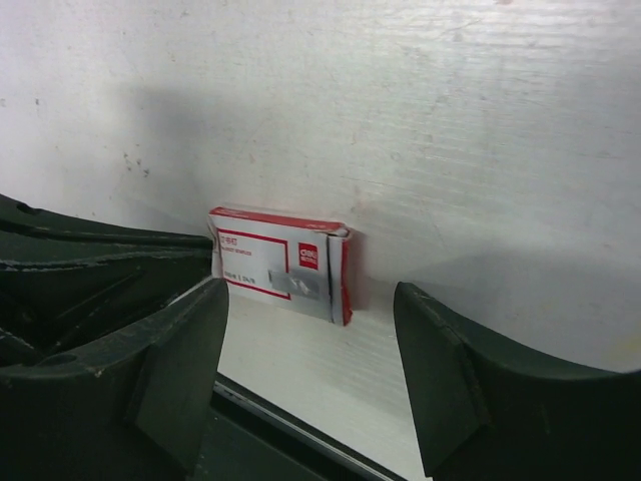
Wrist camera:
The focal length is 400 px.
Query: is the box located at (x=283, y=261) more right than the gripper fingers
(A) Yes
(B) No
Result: B
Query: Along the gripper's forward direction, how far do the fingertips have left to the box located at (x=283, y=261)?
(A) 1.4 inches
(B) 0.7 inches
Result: B
